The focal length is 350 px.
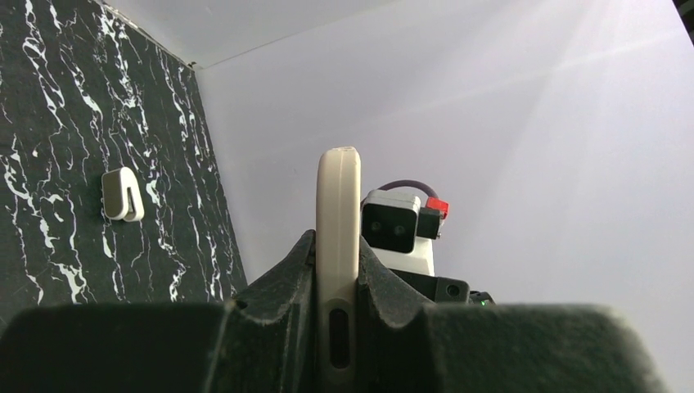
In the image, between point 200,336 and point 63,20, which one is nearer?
point 200,336

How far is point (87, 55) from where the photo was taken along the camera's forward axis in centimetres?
46.2

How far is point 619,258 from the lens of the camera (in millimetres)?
664

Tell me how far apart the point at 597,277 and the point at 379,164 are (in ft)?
1.552

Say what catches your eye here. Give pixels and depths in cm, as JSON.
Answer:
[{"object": "phone case", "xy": [338, 229], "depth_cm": 10.0}]

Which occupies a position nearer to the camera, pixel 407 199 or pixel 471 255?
pixel 407 199

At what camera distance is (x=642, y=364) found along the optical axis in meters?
0.031

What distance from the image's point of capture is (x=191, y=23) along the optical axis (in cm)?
66.0

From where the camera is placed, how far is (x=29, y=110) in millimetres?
361

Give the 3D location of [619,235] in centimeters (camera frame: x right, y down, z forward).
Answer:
(52.9, 6.7, 66.3)

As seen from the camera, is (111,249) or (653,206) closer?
(111,249)

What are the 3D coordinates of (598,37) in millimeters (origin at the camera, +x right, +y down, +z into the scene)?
(500, -315, 676)

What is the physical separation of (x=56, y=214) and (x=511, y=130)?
0.734 m

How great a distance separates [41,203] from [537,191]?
0.764m

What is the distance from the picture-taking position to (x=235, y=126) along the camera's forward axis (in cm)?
80.1

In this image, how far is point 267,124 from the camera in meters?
0.792

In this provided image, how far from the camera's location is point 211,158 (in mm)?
740

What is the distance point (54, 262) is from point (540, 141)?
777 millimetres
